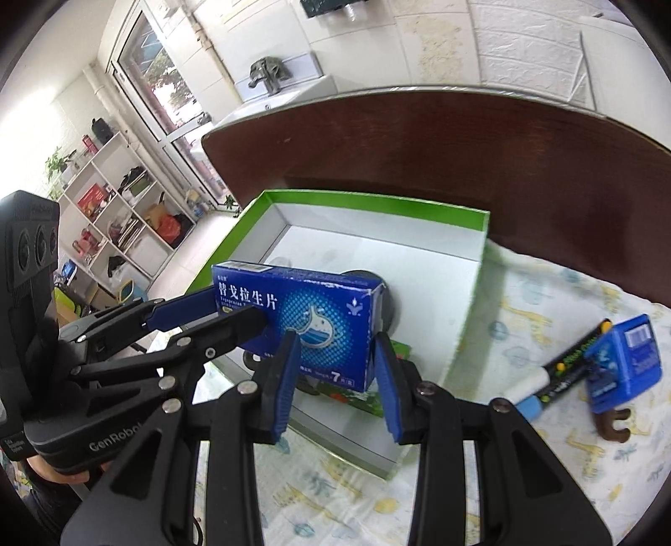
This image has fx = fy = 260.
The difference in camera distance, the spot at pixel x=252, y=65 minus the spot at pixel x=301, y=293, is 20.4 inches.
Along the camera's viewing axis, the spot at pixel x=211, y=239 is 71.0 inches out.
The distance of the spot at pixel x=226, y=246 from the spot at pixel x=331, y=125 is about 7.5 inches.
